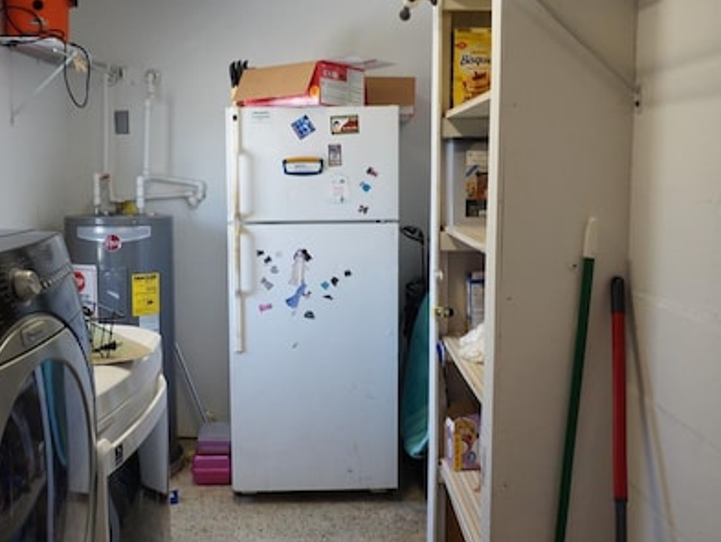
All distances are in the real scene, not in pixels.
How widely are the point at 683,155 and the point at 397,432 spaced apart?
1.90 metres

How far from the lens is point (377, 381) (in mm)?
2814

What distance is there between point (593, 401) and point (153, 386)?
954 millimetres

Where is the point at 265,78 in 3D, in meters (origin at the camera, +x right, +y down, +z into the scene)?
(-0.41, -0.81, 2.72)

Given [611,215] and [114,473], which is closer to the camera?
[114,473]

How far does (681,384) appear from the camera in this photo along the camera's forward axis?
1.27 meters

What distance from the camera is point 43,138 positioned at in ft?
9.61

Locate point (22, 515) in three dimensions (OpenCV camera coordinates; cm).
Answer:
(-50, 36, 93)

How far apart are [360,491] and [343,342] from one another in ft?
2.32

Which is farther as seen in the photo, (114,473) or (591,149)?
(591,149)

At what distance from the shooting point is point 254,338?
2749 millimetres

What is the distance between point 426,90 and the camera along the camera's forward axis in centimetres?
327

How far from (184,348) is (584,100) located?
97.4 inches

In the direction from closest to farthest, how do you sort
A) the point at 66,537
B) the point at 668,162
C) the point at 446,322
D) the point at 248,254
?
the point at 66,537 → the point at 668,162 → the point at 446,322 → the point at 248,254

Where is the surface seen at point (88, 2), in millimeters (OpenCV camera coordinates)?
(-1347, -1328, 3110)

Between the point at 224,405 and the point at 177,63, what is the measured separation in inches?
69.2

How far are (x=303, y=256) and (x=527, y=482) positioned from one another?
4.86 feet

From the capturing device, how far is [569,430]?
1.44m

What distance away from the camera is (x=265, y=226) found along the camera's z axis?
2696mm

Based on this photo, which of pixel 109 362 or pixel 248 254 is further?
pixel 248 254

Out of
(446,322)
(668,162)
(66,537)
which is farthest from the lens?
(446,322)

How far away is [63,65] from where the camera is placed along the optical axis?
8.79 feet

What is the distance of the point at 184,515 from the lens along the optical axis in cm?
269
